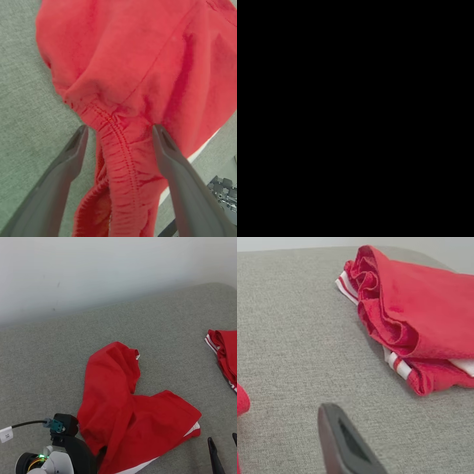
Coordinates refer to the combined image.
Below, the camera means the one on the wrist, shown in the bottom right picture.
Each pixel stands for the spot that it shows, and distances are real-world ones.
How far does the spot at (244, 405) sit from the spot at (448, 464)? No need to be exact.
12 cm.
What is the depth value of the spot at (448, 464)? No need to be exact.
22 cm.
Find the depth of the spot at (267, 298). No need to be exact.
33 cm.
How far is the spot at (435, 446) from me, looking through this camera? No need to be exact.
22 cm.
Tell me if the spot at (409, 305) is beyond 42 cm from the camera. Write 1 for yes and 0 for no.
0
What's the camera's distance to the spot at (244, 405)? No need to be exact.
18 cm.
